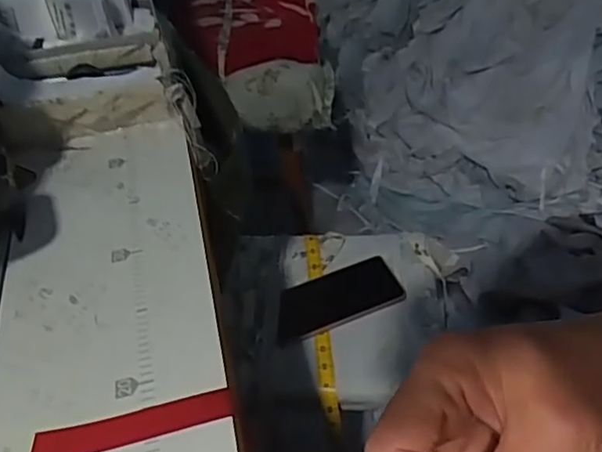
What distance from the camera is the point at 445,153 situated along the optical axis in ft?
5.21

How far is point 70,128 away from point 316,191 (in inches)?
45.99

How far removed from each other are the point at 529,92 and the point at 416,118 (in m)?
0.30

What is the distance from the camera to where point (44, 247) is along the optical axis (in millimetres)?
403

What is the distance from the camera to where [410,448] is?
21.3cm

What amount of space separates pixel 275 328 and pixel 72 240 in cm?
36.0

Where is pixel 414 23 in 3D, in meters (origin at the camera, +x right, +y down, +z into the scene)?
(0.336, -0.597, 1.833)

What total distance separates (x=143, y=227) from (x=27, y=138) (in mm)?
143

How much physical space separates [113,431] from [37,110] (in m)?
0.28

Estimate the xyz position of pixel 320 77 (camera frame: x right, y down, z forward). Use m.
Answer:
(0.036, -0.266, 1.124)

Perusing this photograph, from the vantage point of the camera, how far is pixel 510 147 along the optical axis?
1.54 metres

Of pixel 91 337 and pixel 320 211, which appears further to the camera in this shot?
pixel 320 211

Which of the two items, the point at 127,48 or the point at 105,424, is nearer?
the point at 105,424

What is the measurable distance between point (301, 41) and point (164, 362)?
1096 millimetres

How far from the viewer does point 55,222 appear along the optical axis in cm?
42.0

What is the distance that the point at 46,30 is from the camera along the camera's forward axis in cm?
57.6

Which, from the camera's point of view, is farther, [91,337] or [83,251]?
[83,251]

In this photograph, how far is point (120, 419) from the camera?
303mm

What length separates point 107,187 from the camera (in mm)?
444

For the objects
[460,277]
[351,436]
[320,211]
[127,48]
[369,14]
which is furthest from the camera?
[369,14]

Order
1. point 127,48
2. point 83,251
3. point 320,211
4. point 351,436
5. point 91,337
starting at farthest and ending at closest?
1. point 320,211
2. point 351,436
3. point 127,48
4. point 83,251
5. point 91,337

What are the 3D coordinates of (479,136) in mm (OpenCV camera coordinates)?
(463, -231, 1592)

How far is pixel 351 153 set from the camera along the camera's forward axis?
1.76 metres
